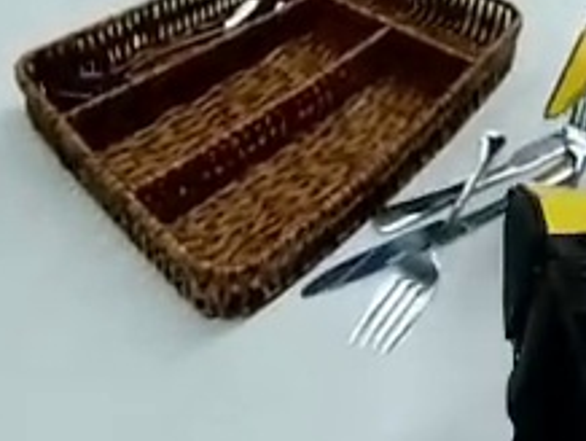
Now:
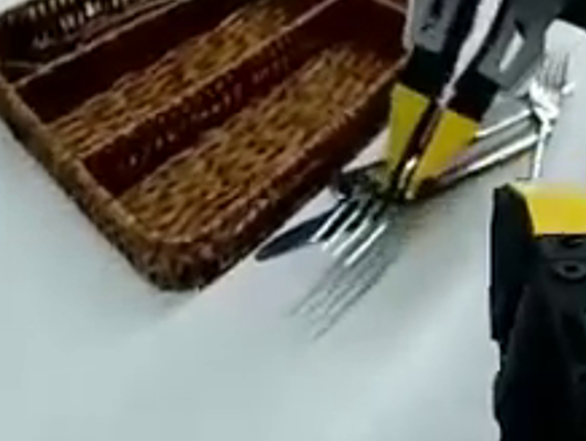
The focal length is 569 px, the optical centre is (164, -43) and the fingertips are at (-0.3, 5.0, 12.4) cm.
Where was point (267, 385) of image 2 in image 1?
[312, 412]
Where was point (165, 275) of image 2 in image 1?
[212, 304]
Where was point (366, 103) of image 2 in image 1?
[409, 139]
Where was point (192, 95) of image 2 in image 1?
[240, 130]
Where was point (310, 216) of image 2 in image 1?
[356, 251]
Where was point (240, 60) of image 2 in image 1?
[286, 96]
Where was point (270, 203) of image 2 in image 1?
[315, 235]
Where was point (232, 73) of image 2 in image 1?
[279, 109]
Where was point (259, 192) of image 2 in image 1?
[305, 225]
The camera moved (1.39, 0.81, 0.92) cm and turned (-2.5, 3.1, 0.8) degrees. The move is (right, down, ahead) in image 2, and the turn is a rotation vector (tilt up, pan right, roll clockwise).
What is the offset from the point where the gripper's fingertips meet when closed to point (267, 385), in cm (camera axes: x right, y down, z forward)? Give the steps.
Same point in image 1: (312, 412)
Lens distortion: too large to triangulate
Estimated depth ≈ 20.4 cm
Right of the camera ≈ 4.7 cm
Down from the camera ≈ 19.7 cm
From the fingertips = (right, down, depth) - fingertips = (4.7, 19.7, 20.4) - (-0.3, 5.0, 12.4) = (5.0, 14.7, 8.0) cm
Between the fingers? no
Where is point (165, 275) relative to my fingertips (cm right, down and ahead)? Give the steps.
Same point in image 1: (212, 304)
Lens distortion: too large to triangulate
Estimated depth ≈ 26.0 cm
Right of the camera ≈ 0.0 cm
Down from the camera ≈ 16.3 cm
From the fingertips = (right, down, depth) - fingertips = (0.0, 16.3, 26.0) - (-0.3, 5.0, 12.4) = (0.3, 11.3, 13.6) cm
Between the fingers? no
